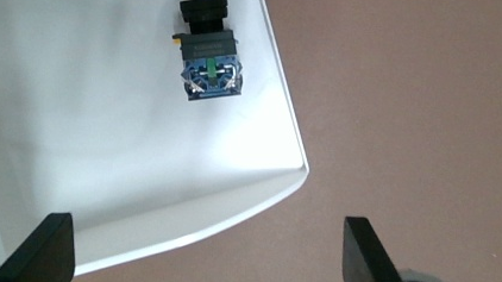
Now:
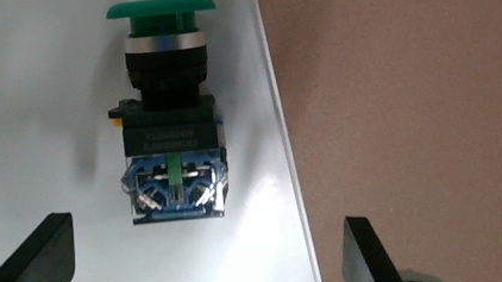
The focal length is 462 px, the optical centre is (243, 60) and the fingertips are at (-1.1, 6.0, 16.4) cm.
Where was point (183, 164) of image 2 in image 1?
[216, 65]
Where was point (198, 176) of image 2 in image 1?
[225, 72]
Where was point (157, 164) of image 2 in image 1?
[201, 65]
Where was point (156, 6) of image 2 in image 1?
out of view
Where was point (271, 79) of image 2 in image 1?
[266, 14]
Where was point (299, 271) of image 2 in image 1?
[287, 139]
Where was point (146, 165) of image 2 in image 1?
[195, 66]
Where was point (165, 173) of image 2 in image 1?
[206, 70]
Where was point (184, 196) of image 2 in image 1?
[217, 84]
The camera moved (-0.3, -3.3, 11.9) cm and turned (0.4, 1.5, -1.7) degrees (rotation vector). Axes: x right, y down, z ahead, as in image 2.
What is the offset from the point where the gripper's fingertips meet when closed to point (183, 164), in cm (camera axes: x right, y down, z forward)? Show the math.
In image 1: (216, 65)
Lens distortion: small
Without the rotation = (216, 65) rotated by (-0.4, -1.5, 1.7) degrees = (204, 67)
Disparity in y = 67 - 164 = -97 px
Pixels from centre = 67 - 60 = 7 px
Depth = (focal length × move down - pixels from centre × move ahead) / disparity = (462 × (-3.3) - 7 × 11.9) / (-97) = (-1524.6 - 83.3) / (-97) = -1607.9 / (-97) = 16.6 cm
Right of the camera = (x - centre x) × depth / focal length = (183 - 243) × 16.6 / 462 = -2.2 cm
Down from the camera = (y - centre y) × depth / focal length = (164 - 60) × 16.6 / 462 = 3.7 cm
From the fingertips = (right, down, depth) - fingertips = (-2.2, 3.7, 16.6) - (-1.1, 6.0, 16.4) = (-1.1, -2.3, 0.2) cm
Between the fingers? no
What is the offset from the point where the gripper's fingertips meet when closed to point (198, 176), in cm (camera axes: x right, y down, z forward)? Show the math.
In image 1: (225, 72)
Lens distortion: small
Without the rotation = (225, 72) rotated by (-0.4, -1.5, 1.7) degrees = (212, 75)
Disparity in y = 75 - 176 = -101 px
Pixels from centre = 75 - 60 = 15 px
Depth = (focal length × move down - pixels from centre × move ahead) / disparity = (462 × (-3.3) - 15 × 11.9) / (-101) = (-1524.6 - 178.5) / (-101) = -1703.1 / (-101) = 16.9 cm
Right of the camera = (x - centre x) × depth / focal length = (198 - 243) × 16.9 / 462 = -1.6 cm
Down from the camera = (y - centre y) × depth / focal length = (176 - 60) × 16.9 / 462 = 4.2 cm
From the fingertips = (right, down, depth) - fingertips = (-1.6, 4.2, 16.9) - (-1.1, 6.0, 16.4) = (-0.5, -1.8, 0.5) cm
Between the fingers? maybe
